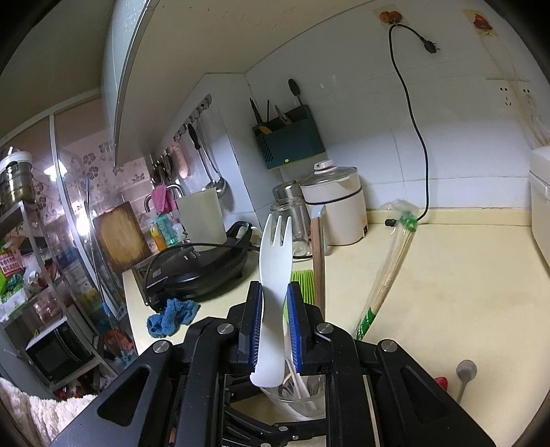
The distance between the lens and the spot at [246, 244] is 0.578 meters.
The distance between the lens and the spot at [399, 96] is 0.379 meters.
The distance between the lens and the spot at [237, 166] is 0.678 meters.
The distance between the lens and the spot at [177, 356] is 0.064 meters.
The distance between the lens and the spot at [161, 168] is 1.132 meters.
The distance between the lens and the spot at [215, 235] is 0.594 meters.
